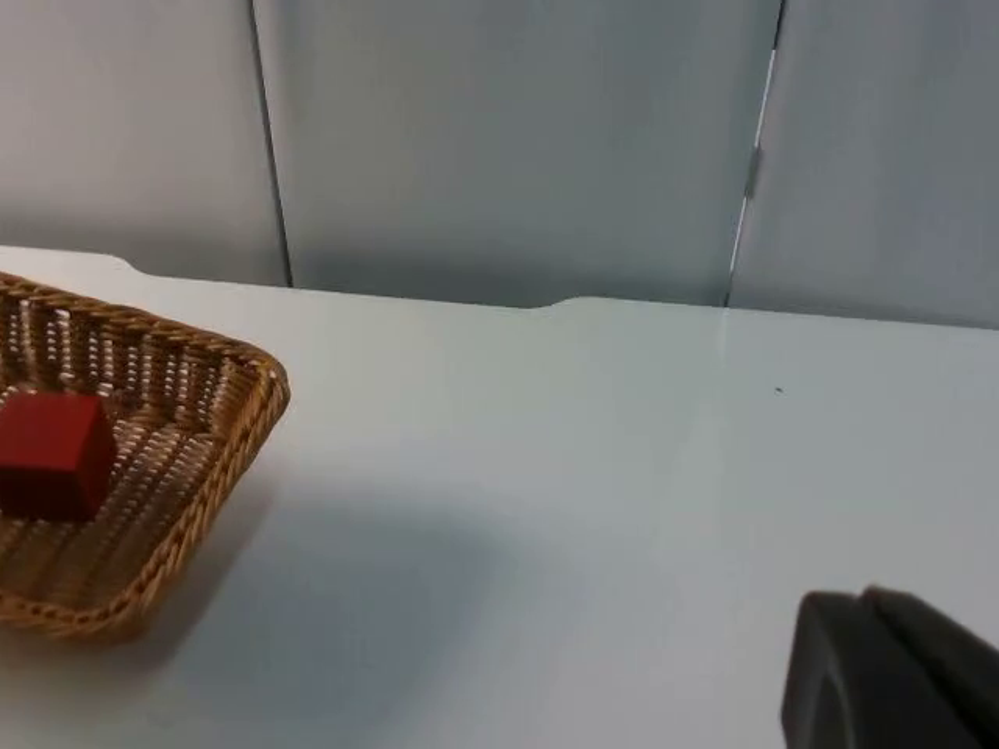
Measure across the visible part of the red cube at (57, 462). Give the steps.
Physical size ≈ 7.4 cm
Edges: (57, 394), (57, 520)
Apparent size = 520 - 394 = 126 px
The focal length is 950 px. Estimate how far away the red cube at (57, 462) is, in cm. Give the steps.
Depth = focal length · physical size / apparent size = 950 · 7.4 / 126 = 55.8 cm
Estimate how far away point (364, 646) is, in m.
0.52
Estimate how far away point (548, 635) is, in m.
0.53
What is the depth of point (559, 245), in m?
0.84
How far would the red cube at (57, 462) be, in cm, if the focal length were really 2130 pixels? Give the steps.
Depth = focal length · physical size / apparent size = 2130 · 7.4 / 126 = 125.1 cm
